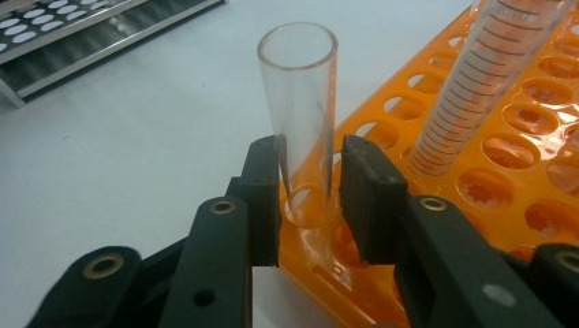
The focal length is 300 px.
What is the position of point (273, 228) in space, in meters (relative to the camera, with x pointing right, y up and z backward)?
(-0.004, -0.017, -0.076)

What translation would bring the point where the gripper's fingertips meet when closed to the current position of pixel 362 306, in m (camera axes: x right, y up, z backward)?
(0.013, -0.036, 0.025)

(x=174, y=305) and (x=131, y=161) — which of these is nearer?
(x=174, y=305)

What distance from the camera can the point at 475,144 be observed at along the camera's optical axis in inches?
4.70

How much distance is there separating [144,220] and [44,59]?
8.26 inches

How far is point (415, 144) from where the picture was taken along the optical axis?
0.11m

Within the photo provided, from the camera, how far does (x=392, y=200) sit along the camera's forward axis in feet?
0.24

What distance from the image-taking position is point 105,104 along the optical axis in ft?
0.82

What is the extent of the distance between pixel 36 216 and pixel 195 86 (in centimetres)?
14.3

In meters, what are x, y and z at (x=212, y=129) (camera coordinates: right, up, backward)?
(-0.056, 0.025, -0.216)

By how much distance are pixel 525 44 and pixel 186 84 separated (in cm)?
23.9

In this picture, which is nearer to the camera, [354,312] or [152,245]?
[354,312]

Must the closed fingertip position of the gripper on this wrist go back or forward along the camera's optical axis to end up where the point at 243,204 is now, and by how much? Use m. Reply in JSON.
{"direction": "back", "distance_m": 0.040}

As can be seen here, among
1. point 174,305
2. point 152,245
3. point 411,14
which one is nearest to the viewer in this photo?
point 174,305

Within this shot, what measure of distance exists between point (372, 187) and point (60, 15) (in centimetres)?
33.2

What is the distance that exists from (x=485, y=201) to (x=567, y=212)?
24 mm

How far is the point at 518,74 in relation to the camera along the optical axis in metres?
0.08

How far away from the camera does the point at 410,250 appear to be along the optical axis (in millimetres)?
70

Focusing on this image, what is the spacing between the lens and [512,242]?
93mm

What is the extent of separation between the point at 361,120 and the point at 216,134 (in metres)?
0.11

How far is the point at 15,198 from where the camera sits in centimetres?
19.3

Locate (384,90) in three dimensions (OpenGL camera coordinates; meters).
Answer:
(0.047, 0.036, -0.147)

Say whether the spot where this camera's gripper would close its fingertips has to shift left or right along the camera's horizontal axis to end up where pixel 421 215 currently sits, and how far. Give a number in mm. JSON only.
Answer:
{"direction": "right", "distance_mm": 21}

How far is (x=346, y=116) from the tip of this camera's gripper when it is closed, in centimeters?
10.9

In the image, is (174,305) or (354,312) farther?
(354,312)

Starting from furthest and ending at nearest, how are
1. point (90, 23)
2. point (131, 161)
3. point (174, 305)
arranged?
point (90, 23)
point (131, 161)
point (174, 305)

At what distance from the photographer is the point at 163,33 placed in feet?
1.06
